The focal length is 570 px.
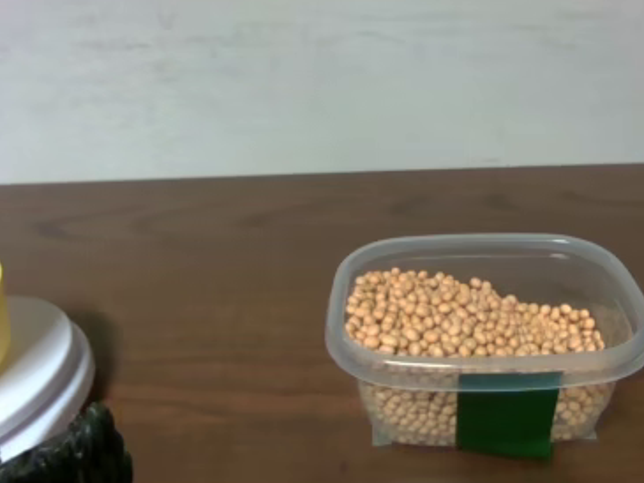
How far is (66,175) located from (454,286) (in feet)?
1.61

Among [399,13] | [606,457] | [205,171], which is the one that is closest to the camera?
[606,457]

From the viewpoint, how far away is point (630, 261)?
0.42m

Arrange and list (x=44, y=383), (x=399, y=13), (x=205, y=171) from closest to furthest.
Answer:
1. (x=44, y=383)
2. (x=399, y=13)
3. (x=205, y=171)

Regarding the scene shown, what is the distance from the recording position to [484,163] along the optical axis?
589mm

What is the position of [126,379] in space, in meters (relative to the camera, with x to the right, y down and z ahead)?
(-0.120, 0.087, 0.374)

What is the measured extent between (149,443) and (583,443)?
23.3cm

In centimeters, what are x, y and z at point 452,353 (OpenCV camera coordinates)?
(6.1, 5.2, 26.1)

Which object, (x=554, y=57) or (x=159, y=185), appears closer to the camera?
(x=554, y=57)

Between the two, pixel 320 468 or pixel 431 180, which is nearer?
pixel 320 468

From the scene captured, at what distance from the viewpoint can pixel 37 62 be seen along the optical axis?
1.933ft

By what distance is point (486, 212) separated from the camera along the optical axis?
51.3 cm

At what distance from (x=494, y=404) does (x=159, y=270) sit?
31.7 cm

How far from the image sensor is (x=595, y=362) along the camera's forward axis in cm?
23.1

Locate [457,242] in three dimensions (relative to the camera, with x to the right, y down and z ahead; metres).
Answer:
(0.081, 0.000, 0.331)

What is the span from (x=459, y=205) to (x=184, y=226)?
25.6cm

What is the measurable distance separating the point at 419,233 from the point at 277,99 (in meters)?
0.20

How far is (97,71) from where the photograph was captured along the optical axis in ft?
1.93

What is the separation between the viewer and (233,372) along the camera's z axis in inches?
14.37

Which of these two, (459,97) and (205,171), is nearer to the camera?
(459,97)

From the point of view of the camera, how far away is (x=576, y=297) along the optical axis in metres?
0.31

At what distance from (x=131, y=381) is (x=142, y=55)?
33.6cm

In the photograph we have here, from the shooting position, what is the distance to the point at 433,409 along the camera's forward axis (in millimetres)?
261
